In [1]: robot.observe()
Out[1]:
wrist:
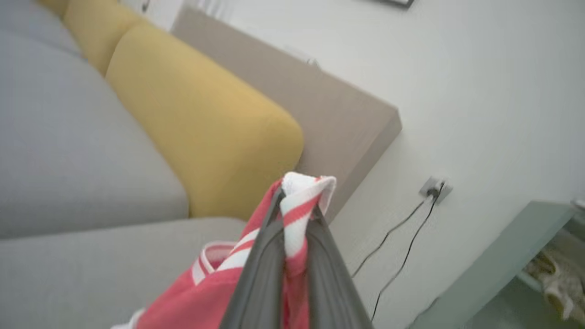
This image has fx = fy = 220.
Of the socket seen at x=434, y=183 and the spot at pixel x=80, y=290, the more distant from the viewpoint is the socket seen at x=434, y=183.
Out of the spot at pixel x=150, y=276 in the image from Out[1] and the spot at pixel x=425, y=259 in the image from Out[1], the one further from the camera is the spot at pixel x=425, y=259 in the image from Out[1].
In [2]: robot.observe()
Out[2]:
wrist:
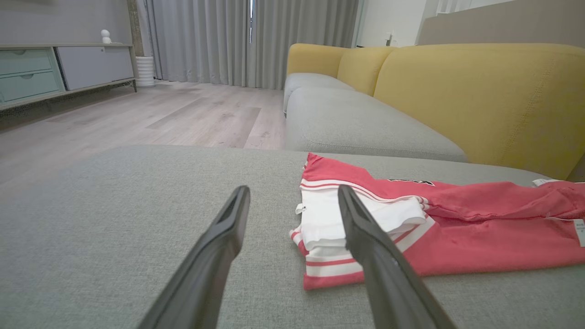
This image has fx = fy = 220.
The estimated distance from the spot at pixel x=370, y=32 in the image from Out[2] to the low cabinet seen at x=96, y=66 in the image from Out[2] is 2797 millimeters.
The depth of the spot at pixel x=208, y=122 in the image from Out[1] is 654 millimeters.
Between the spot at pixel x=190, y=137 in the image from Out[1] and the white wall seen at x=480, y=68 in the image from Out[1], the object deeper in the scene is the white wall seen at x=480, y=68 in the image from Out[1].
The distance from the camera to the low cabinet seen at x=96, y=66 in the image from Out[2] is 1884 millimeters.
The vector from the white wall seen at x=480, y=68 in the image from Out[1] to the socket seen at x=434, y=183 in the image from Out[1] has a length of 482 millimeters.
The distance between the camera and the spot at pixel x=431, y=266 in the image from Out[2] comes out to 203 millimeters.
